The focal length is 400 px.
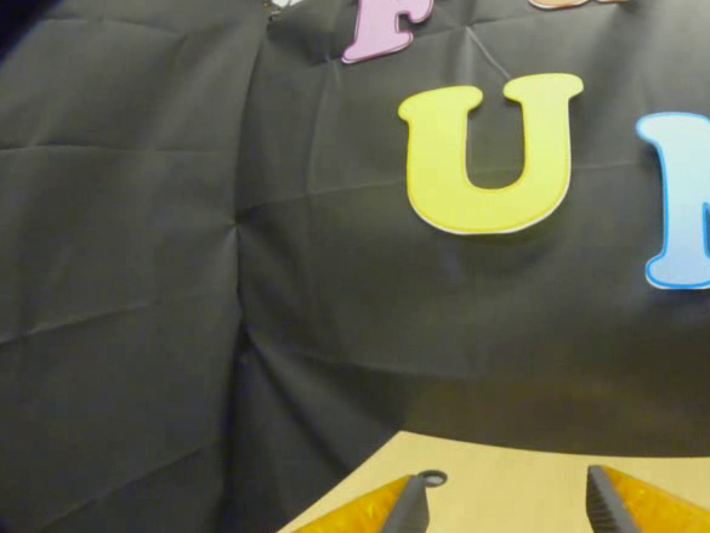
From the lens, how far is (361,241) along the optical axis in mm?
772

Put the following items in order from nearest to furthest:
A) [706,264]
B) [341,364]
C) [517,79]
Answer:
[706,264]
[517,79]
[341,364]

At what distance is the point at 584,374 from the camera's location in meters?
0.534

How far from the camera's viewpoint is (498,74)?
2.048 ft

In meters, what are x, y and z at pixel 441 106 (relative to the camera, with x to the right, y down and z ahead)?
(0.139, -0.348, 0.674)

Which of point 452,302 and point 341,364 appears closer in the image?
point 452,302

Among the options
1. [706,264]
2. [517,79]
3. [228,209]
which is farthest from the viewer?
[228,209]

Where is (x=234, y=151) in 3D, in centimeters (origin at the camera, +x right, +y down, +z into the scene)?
(-35.2, -35.3, 100.4)

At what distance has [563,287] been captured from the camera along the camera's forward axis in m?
0.550

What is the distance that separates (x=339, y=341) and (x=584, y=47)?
2.720 feet

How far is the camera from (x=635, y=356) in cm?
48.0

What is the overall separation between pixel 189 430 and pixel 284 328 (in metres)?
0.374

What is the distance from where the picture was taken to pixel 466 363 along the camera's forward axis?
66.1cm

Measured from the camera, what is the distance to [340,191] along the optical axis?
0.802m

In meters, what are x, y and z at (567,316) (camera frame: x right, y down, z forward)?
(0.336, 0.089, 0.547)

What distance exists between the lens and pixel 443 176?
0.664 m

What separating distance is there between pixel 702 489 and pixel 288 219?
102.1 centimetres

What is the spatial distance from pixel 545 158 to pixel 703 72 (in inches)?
14.18

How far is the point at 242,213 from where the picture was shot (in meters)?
0.969

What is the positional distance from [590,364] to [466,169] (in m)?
0.444

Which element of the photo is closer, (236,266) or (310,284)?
(310,284)

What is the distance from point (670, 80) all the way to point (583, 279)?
441 millimetres

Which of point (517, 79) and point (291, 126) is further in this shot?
point (291, 126)
